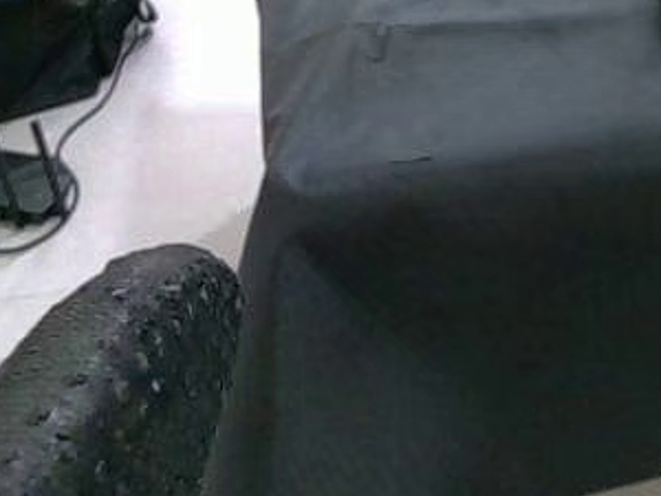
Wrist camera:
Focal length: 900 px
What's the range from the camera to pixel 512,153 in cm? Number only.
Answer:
24.9
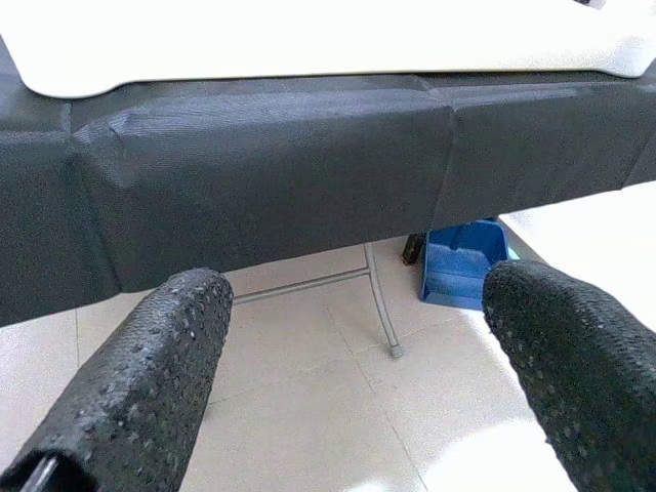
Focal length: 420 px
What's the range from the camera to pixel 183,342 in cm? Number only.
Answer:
7.2
